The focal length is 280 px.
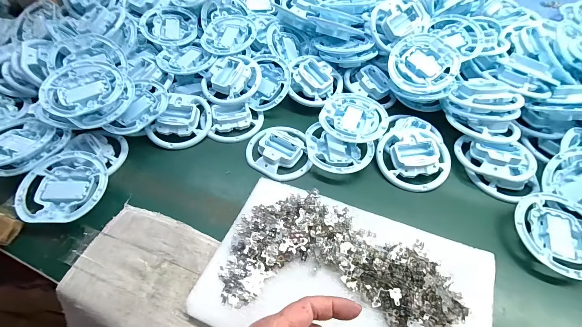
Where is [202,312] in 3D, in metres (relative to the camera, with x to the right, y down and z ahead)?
(-0.091, 0.153, 0.285)

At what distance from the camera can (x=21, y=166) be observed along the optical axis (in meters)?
0.382

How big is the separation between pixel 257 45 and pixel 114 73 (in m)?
0.255

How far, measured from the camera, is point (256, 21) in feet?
1.798

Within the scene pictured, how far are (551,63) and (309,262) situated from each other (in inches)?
21.43

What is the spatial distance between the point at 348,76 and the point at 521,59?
11.42 inches

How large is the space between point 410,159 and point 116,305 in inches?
15.92

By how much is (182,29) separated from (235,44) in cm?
12.3

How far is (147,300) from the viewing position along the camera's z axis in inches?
11.74

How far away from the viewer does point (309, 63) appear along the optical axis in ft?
1.611

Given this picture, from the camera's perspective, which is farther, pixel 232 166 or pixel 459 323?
pixel 232 166

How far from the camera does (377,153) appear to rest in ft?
1.391

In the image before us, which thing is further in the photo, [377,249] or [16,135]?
[16,135]

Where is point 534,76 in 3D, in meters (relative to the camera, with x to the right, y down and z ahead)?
(0.404, -0.144, 0.461)

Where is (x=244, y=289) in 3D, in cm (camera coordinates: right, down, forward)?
(-5.0, 13.5, 29.6)

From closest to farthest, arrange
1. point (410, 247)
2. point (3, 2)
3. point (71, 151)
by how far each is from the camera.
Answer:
point (410, 247)
point (71, 151)
point (3, 2)

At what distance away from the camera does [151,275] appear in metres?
0.314

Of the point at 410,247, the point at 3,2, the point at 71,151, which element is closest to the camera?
the point at 410,247

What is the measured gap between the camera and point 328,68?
48.9cm

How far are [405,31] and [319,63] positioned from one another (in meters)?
0.158

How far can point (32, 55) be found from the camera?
0.462m

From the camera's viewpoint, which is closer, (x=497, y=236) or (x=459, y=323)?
(x=459, y=323)

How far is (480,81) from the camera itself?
0.455 metres
